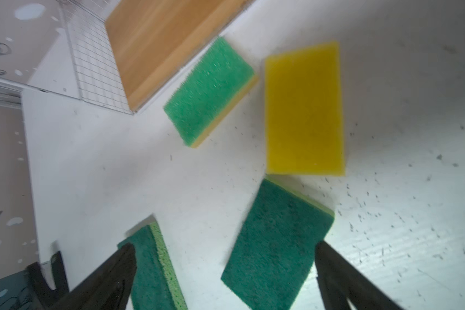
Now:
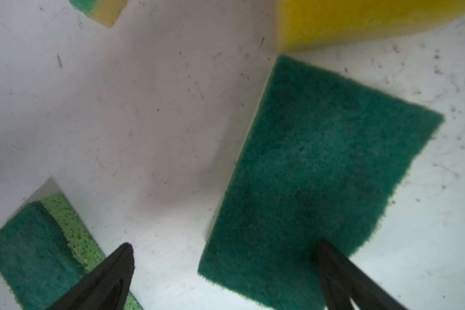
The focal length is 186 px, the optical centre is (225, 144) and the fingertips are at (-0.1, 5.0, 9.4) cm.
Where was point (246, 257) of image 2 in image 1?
[244, 275]
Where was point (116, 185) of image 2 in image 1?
[185, 223]
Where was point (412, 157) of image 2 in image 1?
[321, 236]
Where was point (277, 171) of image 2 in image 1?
[260, 230]
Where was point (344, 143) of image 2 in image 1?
[290, 223]
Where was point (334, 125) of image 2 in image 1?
[285, 213]
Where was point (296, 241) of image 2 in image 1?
[268, 272]
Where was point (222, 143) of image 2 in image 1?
[240, 210]
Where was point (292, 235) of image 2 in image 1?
[267, 268]
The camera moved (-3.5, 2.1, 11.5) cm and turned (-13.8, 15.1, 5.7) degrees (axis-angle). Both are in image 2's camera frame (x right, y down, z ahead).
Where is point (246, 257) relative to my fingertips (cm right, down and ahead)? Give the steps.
Same point in image 1: (244, 275)
Lens distortion: small
Corrected for the turn = (244, 275) rotated by (13.8, -15.1, -5.7) degrees = (205, 217)
Parallax in x = 205 − 246 = -41 px
Pixels from centre = 205 − 225 = -20 px
Depth = (focal length × move right − pixels from centre × move ahead) ÷ parallax = (186 × (-3.5) − (-20) × 11.5) ÷ (-41) = (-651 − (-230)) ÷ (-41) = -421 ÷ (-41) = 10.3 cm
Right of the camera ≈ 1.2 cm
Down from the camera ≈ 5.9 cm
Offset = (right, down, depth) − fingertips = (1.2, 5.9, 10.3) − (-0.1, 5.0, 9.4) = (1.3, 0.9, 0.9) cm
Between the fingers? maybe
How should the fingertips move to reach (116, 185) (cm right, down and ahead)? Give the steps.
Same point in image 1: (185, 223)
Lens distortion: small
Corrected for the turn = (185, 223) rotated by (13.8, -15.1, -5.7) degrees = (141, 185)
Parallax in x = 141 − 116 = 25 px
Pixels from centre = 141 − 225 = -84 px
Depth = (focal length × move right − pixels from centre × move ahead) ÷ parallax = (186 × (-3.5) − (-84) × 11.5) ÷ 25 = (-651 − (-966)) ÷ 25 = 315 ÷ 25 = 12.6 cm
Right of the camera ≈ -7.4 cm
Down from the camera ≈ 2.6 cm
Offset = (right, down, depth) − fingertips = (-7.4, 2.6, 12.6) − (-0.1, 5.0, 9.4) = (-7.3, -2.4, 3.2) cm
Between the fingers? no
